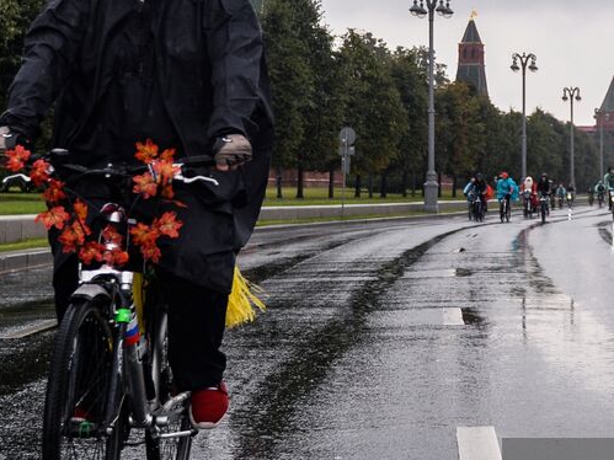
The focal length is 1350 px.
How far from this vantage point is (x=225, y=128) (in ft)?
13.5

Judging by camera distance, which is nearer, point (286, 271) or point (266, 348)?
point (266, 348)

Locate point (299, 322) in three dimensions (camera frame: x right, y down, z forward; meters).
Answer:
(-0.04, 0.72, 10.63)

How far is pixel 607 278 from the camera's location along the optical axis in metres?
15.3

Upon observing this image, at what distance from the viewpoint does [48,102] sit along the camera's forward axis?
169 inches

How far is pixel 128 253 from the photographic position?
418 cm

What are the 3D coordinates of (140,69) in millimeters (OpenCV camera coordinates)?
(-526, -518, 4413)

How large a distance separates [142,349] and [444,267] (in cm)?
1362

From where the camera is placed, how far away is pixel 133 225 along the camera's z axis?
4.12 meters

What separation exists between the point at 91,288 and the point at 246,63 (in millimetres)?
875

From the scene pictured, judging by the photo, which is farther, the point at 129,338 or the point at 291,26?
the point at 291,26

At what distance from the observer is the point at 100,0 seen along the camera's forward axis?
450 cm

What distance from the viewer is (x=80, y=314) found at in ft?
12.5

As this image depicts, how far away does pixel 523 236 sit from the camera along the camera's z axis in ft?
97.2

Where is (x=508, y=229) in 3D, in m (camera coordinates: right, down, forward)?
(5.38, 0.00, 35.74)

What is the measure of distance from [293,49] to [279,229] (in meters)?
29.6

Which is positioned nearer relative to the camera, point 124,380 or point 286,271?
point 124,380

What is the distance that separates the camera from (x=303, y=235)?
3025 cm

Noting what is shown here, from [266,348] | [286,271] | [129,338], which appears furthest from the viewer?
[286,271]

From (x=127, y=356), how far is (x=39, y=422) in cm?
242

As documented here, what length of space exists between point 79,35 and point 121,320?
3.32 feet

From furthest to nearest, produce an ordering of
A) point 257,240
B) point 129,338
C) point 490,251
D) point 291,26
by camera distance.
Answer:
1. point 291,26
2. point 257,240
3. point 490,251
4. point 129,338

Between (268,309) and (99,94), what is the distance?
7.45 meters
